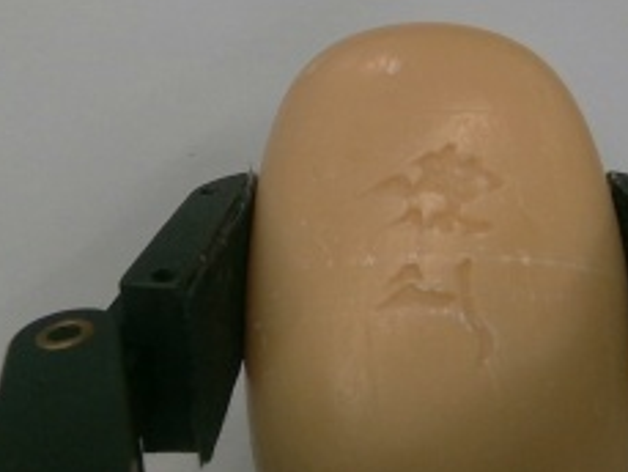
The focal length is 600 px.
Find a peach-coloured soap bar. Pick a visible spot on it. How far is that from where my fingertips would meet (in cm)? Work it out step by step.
Where the fingertips would meet: at (418, 221), depth ≈ 11.4 cm
Peach-coloured soap bar: at (442, 363), depth ≈ 7.1 cm
Ahead = object depth − fingertip depth = 7.1 − 11.4 = -4.3 cm
Right of the fingertips ≈ -0.1 cm
Down from the fingertips ≈ 1.4 cm
Straight-line distance = √(ahead² + right² + down²) = √((-4.3)² + (-0.1)² + 1.4²) = 4.5 cm
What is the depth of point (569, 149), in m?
0.086
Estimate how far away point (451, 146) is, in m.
0.082
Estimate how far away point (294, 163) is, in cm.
8.6
